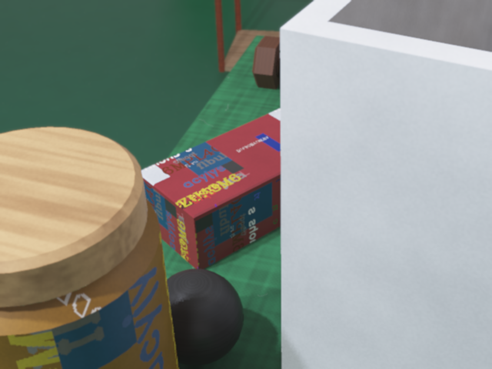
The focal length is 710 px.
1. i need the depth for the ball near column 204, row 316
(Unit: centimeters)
about 27.9 centimetres
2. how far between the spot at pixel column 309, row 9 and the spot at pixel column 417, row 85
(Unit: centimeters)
about 3.6 centimetres
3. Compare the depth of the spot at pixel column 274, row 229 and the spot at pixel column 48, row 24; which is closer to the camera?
the spot at pixel column 274, row 229
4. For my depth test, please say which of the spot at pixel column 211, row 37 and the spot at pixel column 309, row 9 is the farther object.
the spot at pixel column 211, row 37
